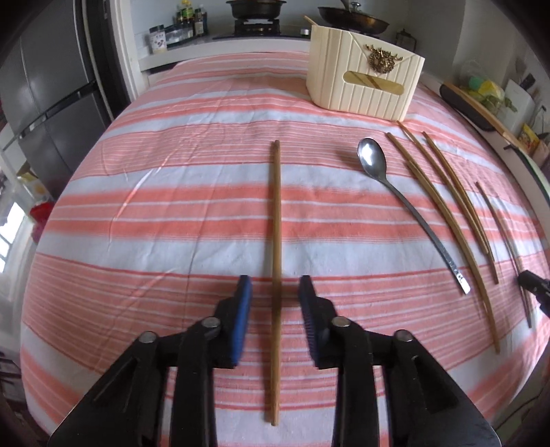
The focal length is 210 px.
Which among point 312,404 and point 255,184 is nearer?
point 312,404

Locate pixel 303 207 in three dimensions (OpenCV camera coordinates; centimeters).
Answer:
(2.4, -1.6, 16.5)

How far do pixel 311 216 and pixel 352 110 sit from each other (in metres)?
0.21

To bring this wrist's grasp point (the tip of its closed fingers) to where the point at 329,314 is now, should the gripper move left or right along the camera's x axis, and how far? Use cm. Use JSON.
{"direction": "right", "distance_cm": 2.5}

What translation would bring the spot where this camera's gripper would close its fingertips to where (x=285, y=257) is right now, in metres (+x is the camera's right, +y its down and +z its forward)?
(0.008, -0.015, 0.010)

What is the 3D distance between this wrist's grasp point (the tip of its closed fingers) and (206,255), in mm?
48

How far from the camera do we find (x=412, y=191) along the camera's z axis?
0.595 feet

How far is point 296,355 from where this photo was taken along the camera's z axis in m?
0.10

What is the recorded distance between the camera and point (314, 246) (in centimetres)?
14.5

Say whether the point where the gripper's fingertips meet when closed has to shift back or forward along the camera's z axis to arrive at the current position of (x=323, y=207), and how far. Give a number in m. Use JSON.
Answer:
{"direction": "forward", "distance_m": 0.035}

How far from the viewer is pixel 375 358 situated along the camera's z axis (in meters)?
0.06

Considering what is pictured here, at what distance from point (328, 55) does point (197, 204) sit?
247 mm

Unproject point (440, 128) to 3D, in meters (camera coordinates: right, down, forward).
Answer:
(0.328, -0.193, 0.285)

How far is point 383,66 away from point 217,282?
31.7 cm

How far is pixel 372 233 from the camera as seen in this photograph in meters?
0.15

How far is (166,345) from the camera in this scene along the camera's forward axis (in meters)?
0.07

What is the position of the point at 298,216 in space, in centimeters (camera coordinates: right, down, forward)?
(1.9, -0.8, 16.0)

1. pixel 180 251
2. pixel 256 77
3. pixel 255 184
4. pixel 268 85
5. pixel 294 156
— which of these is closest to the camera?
pixel 180 251

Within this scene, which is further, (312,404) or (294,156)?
(294,156)

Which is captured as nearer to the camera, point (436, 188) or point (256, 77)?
point (436, 188)

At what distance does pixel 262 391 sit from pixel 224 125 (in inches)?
10.22

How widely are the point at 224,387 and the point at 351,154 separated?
0.758 ft

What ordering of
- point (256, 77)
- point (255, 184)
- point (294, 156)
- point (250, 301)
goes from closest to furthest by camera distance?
point (250, 301) → point (255, 184) → point (294, 156) → point (256, 77)

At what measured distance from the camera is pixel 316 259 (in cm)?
14.0

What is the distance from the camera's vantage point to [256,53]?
1.605ft

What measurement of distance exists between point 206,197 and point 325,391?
163mm

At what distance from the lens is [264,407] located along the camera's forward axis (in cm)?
8.6
